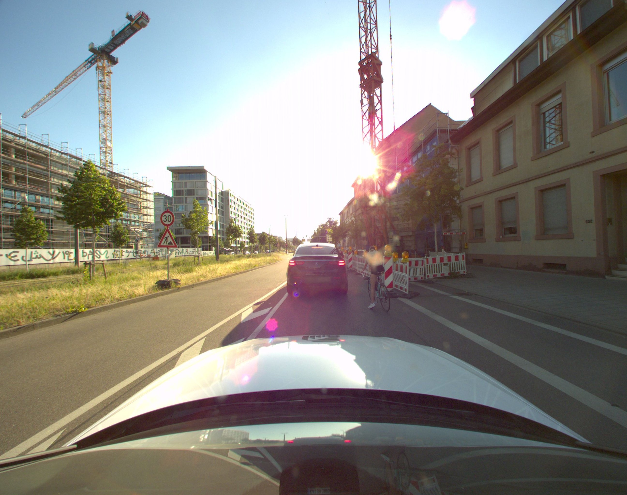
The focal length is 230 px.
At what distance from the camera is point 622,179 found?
822cm

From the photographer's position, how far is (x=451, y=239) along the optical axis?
55.4ft

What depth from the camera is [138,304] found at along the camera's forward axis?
6.57 m

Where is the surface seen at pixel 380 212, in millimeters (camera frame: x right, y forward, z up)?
(3927, 14674, 2058)

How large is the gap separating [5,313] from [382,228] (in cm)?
1503

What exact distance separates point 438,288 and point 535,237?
5.89 metres

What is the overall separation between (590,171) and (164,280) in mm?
17496

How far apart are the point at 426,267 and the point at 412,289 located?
3.35m

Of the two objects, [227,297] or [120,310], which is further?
[227,297]

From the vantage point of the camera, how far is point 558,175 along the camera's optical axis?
31.3 feet

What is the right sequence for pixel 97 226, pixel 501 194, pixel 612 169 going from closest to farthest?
pixel 612 169
pixel 97 226
pixel 501 194

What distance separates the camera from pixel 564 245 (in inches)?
370

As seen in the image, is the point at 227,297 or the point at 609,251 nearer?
the point at 227,297

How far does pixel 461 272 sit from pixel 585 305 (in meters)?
5.23

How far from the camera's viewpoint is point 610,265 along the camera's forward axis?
8196 mm

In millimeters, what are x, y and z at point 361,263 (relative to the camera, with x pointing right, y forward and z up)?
(2397, 13064, -951)

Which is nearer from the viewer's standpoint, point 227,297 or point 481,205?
point 227,297

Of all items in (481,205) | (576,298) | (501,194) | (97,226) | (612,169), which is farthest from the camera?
(481,205)

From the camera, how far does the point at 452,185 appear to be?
35.5 feet

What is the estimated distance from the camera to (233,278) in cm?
1221

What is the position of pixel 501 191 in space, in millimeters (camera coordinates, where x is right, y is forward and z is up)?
(9696, 12414, 2857)

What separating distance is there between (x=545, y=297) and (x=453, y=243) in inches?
430

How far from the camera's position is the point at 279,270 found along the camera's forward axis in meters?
16.4
